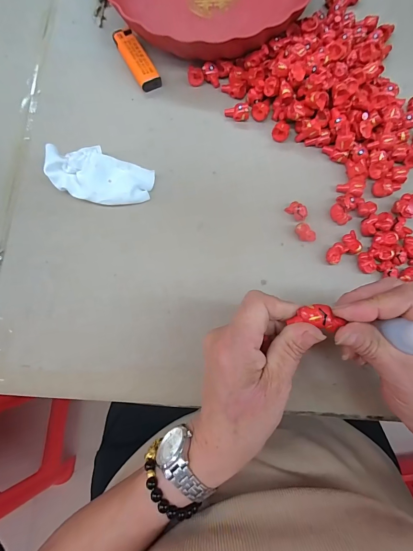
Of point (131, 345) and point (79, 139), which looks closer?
point (131, 345)

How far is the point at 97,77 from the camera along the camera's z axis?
33.2 centimetres

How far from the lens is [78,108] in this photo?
0.32 meters

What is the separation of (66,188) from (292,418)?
32.9 centimetres

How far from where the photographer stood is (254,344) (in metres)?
0.20

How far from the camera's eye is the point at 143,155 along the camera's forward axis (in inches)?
12.17

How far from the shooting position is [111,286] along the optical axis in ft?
0.93

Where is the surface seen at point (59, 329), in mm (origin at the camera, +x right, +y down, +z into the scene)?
(-139, 51, 282)

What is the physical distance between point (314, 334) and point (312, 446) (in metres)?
0.17

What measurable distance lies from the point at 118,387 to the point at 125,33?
37.6 centimetres

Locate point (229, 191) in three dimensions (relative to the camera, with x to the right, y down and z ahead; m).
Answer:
(0.024, -0.085, 0.305)

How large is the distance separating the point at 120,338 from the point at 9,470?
935mm

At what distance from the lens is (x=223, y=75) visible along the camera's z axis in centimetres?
33.0

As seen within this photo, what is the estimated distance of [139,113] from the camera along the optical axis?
1.058 feet

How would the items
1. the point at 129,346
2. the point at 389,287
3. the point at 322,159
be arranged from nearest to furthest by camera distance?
the point at 389,287 → the point at 129,346 → the point at 322,159

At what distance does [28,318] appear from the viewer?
0.28 meters

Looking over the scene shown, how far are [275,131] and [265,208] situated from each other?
82 millimetres

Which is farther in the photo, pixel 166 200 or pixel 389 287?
pixel 166 200

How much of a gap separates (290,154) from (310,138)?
0.96 inches

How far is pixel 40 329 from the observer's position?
0.919ft

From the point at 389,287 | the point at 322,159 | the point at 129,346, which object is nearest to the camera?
the point at 389,287

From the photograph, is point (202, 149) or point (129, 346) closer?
point (129, 346)

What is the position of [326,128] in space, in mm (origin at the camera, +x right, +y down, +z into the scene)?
(120, -148, 302)
